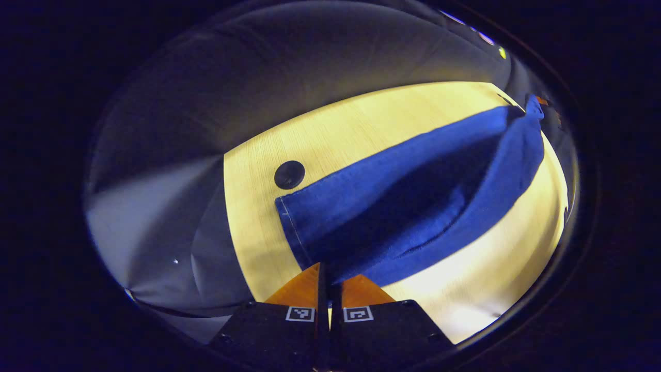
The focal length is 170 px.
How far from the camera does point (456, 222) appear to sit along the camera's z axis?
12.9 centimetres

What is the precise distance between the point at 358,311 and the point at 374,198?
124 mm

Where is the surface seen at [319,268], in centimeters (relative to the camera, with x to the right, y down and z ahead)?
(-0.8, 7.1, 11.5)

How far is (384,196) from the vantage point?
0.536 ft

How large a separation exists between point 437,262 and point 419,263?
0.02m

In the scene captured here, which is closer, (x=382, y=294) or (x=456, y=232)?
(x=382, y=294)

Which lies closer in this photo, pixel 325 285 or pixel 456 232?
pixel 325 285

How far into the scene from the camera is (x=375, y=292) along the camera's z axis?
0.263 ft

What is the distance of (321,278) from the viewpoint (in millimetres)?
100

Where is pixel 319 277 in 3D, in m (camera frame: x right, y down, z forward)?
(-0.007, 0.071, 0.102)

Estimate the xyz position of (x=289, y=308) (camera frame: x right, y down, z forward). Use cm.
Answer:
(-2.0, 6.9, 6.1)

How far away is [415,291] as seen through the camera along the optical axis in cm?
12.3

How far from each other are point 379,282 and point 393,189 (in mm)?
109

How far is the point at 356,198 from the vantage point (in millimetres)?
169

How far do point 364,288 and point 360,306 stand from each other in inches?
0.87

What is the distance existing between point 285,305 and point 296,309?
0.01 metres

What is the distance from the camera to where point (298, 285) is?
90mm

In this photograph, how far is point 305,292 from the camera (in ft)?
0.27

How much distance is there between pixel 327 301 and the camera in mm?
74

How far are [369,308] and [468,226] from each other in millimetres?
146
